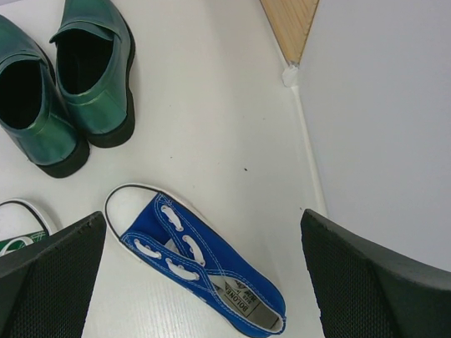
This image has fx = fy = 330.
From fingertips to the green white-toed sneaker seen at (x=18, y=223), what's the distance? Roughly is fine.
~33 centimeters

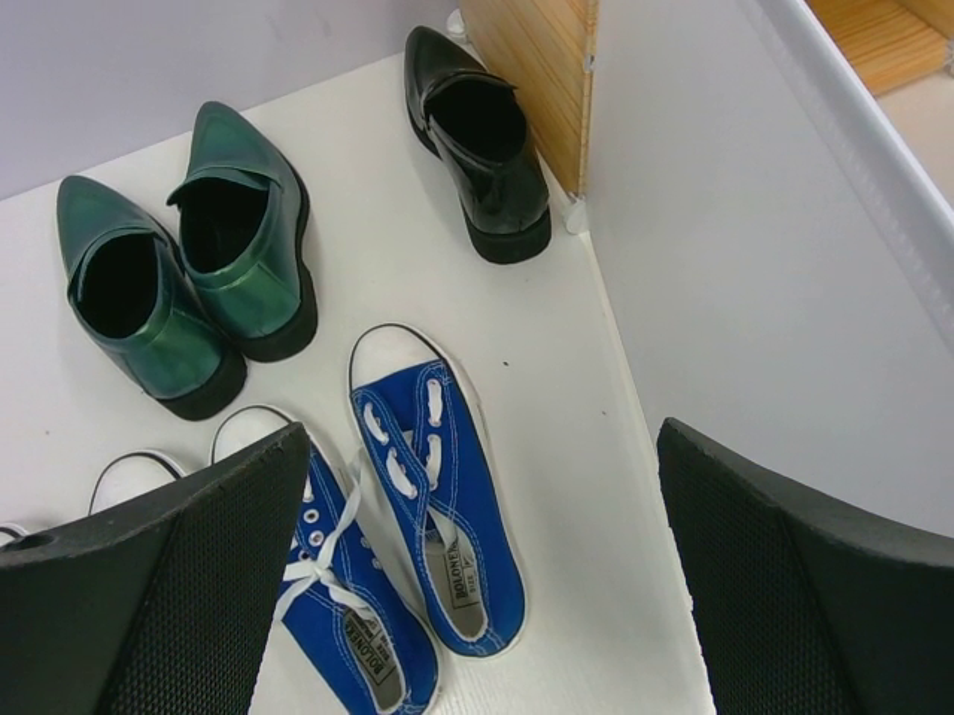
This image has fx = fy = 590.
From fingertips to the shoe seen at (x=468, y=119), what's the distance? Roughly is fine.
~42 centimeters

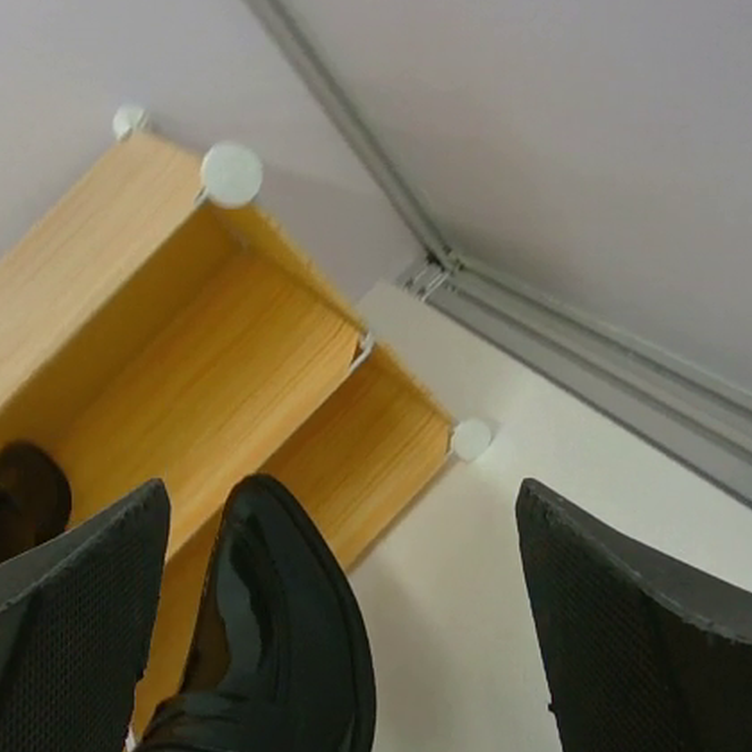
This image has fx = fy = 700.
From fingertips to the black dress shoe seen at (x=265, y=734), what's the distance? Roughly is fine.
~19 centimeters

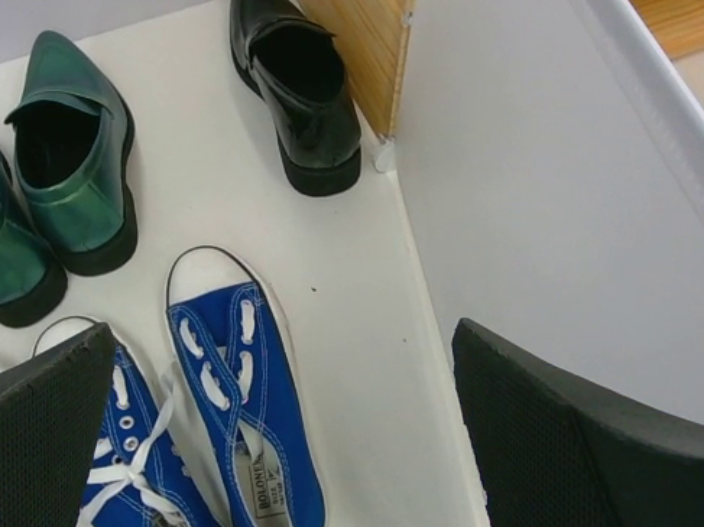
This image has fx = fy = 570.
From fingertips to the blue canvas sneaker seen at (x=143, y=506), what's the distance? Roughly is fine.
~27 centimeters

